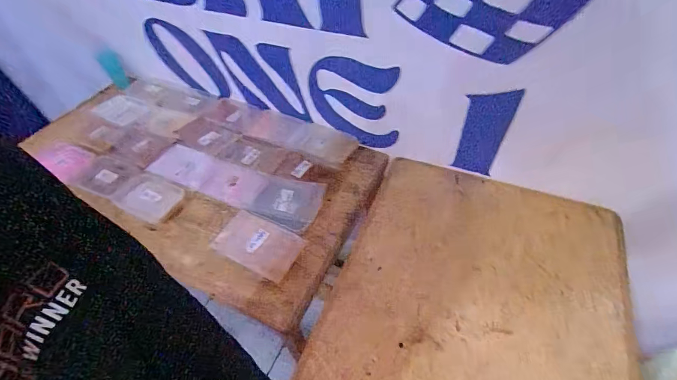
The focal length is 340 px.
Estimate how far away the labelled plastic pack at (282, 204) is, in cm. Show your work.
Opposite edges: (262, 189), (317, 214)
Actual size ≈ 15.6 cm
Apparent size = sqrt((317 - 262)^2 + (214 - 189)^2) = 60 px
Distance from the camera = focal length * actual size / apparent size = 340 * 15.6 / 60 = 88.4 cm
